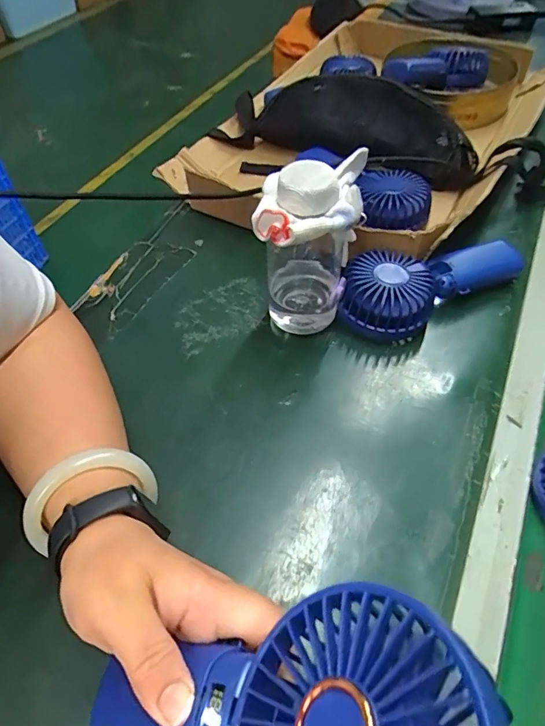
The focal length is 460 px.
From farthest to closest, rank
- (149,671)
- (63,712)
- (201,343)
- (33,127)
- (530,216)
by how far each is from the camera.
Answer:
(33,127), (530,216), (201,343), (63,712), (149,671)

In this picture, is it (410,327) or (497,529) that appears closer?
(497,529)

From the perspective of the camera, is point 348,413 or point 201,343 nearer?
point 348,413

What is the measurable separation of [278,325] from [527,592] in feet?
0.925

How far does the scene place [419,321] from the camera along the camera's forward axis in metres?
0.410

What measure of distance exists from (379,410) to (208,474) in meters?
0.149

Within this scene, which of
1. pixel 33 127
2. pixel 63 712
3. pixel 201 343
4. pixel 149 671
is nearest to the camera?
pixel 149 671

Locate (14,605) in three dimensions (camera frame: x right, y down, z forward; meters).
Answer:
(-0.173, 0.163, 0.311)

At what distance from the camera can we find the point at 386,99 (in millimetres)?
523

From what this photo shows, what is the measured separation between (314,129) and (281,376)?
15.59 inches

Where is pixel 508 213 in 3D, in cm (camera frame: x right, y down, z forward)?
(28.2, -17.8, 55.1)

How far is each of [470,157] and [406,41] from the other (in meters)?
0.272

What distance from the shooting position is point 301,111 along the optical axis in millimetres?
628

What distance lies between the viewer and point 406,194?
1.606 ft

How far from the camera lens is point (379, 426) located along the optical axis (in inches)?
14.79

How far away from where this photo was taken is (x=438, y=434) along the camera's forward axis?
36.8cm

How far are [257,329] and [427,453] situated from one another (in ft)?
0.616

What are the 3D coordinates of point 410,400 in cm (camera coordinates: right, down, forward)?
(11.5, 3.2, 38.6)

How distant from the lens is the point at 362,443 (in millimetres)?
368

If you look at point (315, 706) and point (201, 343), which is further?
point (201, 343)

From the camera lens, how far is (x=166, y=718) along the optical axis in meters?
0.176

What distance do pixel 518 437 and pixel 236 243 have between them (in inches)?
13.25

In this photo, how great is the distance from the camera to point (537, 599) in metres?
0.310
